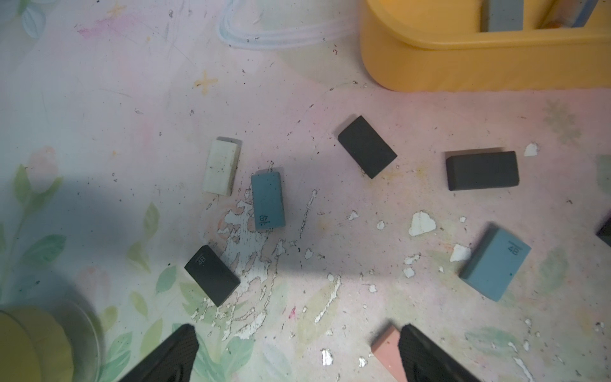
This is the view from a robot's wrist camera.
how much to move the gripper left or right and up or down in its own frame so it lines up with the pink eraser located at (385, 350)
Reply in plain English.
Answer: Aligning the claw with the pink eraser located at (385, 350) in the gripper's own frame takes 2.5 in right and 3.0 in down.
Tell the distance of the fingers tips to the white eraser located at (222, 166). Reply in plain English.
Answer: The separation between the fingertips and the white eraser located at (222, 166) measures 5.4 in.
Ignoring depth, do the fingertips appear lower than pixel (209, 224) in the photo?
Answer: Yes.
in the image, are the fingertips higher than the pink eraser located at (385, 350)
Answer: Yes.
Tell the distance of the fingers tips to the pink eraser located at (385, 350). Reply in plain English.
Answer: The separation between the fingertips and the pink eraser located at (385, 350) measures 4.1 in.
